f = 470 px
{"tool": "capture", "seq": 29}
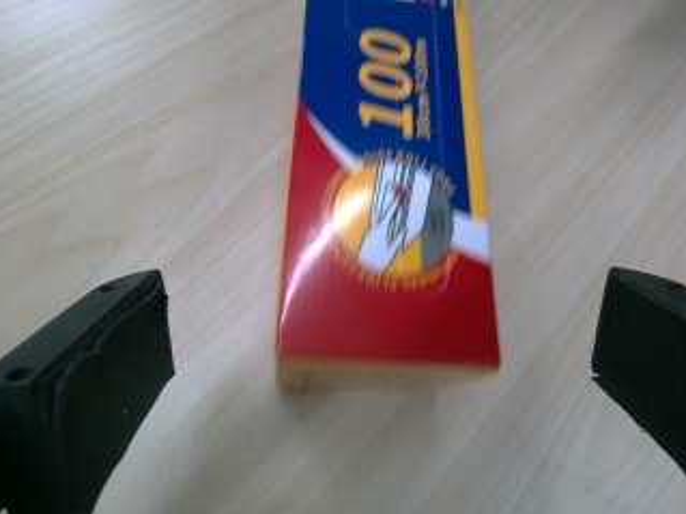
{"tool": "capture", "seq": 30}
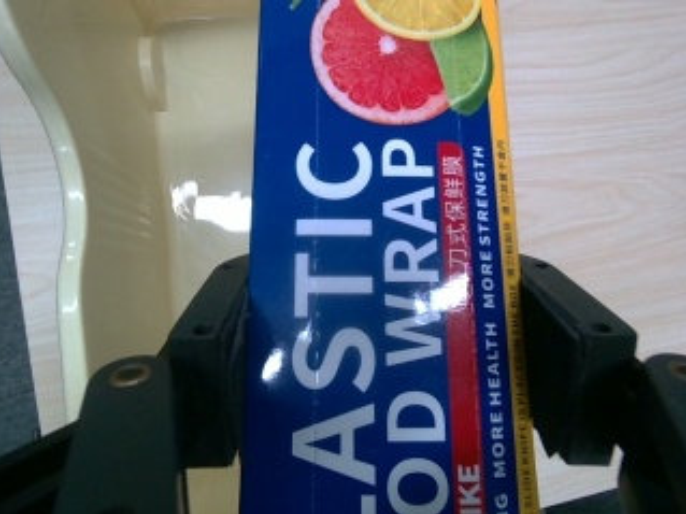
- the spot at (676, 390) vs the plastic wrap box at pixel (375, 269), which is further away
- the plastic wrap box at pixel (375, 269)
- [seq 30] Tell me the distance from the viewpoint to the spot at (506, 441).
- 83 mm
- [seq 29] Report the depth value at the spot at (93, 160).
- 166 mm
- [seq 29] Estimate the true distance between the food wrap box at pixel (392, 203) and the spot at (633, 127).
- 157 mm
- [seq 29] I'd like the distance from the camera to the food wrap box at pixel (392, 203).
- 131 mm
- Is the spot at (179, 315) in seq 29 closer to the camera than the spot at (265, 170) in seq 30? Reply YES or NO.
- NO
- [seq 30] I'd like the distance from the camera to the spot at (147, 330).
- 280 mm
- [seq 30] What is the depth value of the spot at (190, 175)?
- 352 mm
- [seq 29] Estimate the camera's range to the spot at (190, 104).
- 181 mm
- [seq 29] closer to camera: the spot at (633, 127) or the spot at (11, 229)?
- the spot at (11, 229)
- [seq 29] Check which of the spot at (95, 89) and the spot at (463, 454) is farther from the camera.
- the spot at (95, 89)
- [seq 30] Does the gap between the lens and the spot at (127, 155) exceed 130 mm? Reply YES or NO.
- YES
